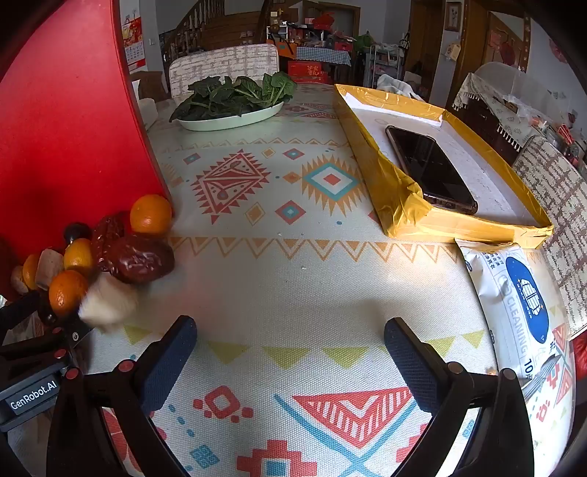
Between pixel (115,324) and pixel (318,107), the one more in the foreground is pixel (115,324).
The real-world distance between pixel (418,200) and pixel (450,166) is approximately 6.2 inches.
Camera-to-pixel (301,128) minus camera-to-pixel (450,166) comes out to 2.5 inches.
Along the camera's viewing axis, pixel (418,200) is 4.5 inches out.
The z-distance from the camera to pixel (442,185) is 6.8 inches.
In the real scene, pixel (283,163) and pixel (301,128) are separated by 3.7 inches, point to point.
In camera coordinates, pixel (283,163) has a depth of 8.2 inches.
